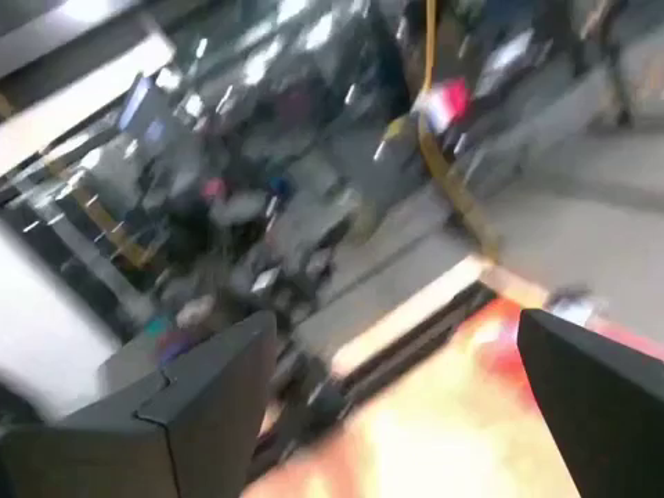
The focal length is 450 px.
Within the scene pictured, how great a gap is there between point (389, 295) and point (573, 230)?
1.09 m

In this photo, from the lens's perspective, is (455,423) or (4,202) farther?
(4,202)

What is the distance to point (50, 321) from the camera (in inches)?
132.97

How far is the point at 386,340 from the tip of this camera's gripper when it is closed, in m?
0.74

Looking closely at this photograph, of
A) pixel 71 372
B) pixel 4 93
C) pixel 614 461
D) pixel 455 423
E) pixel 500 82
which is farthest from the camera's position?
pixel 71 372

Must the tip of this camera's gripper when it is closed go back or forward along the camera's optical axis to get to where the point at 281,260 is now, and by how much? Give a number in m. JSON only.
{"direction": "forward", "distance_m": 0.369}

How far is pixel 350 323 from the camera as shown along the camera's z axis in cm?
267.9

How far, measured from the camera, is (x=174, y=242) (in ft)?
1.63

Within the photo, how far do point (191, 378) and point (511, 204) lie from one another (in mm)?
3132

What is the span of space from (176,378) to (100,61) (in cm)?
368.7

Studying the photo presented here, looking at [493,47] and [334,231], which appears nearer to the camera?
[334,231]

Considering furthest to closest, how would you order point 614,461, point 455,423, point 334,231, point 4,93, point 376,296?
1. point 4,93
2. point 376,296
3. point 334,231
4. point 455,423
5. point 614,461

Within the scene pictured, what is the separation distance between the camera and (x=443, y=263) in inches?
105.31

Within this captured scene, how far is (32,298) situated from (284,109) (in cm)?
230.1

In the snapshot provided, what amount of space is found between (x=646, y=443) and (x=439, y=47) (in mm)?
3836

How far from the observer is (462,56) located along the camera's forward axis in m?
3.50

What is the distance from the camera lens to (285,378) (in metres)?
0.68

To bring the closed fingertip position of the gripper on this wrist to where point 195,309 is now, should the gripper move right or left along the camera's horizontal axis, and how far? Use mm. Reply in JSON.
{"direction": "left", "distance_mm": 145}

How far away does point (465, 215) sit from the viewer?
2769mm

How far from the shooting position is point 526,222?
2.62 metres

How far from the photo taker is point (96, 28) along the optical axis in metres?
3.08

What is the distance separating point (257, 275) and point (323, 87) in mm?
3379

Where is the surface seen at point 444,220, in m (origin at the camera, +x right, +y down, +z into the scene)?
(0.824, -0.206, 3.201)

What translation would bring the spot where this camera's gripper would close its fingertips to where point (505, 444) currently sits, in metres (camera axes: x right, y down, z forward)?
(0.189, 0.215, 0.408)

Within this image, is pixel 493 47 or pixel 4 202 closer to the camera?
pixel 4 202

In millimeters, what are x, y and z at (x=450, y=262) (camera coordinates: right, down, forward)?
(712, 78, 2638)

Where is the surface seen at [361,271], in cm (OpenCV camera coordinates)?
(22.2, 16.4, 322.4)
